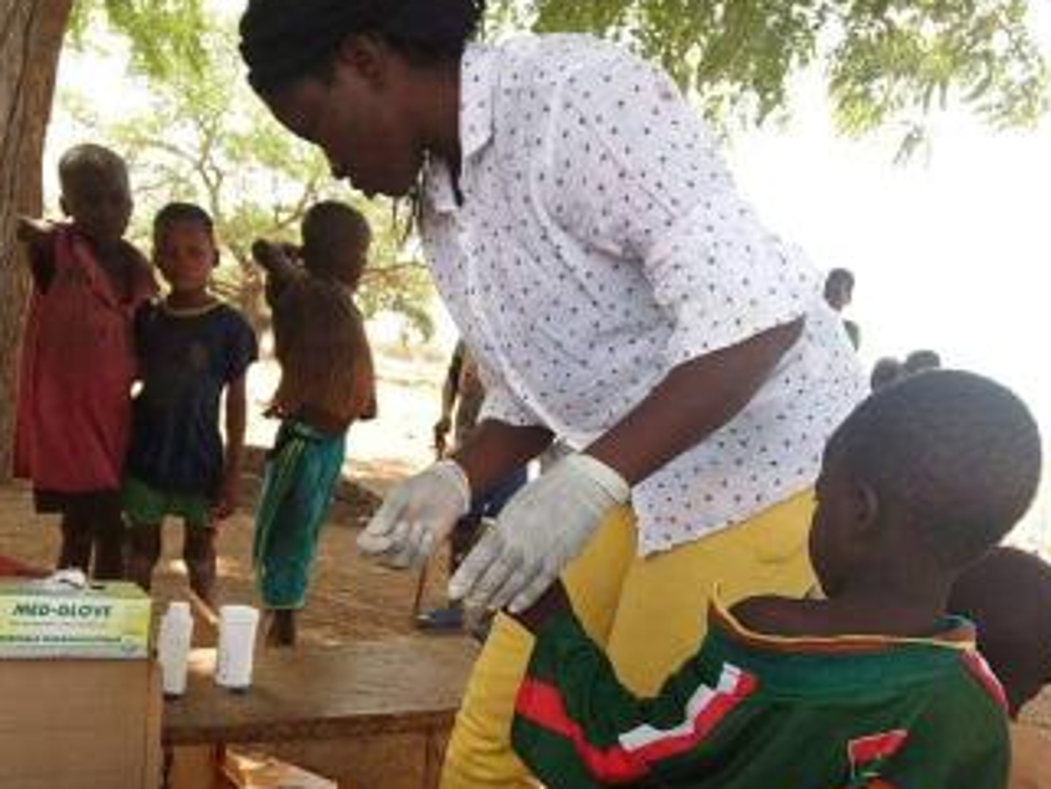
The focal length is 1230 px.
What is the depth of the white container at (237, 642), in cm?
237.3
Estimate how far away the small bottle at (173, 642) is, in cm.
231.6
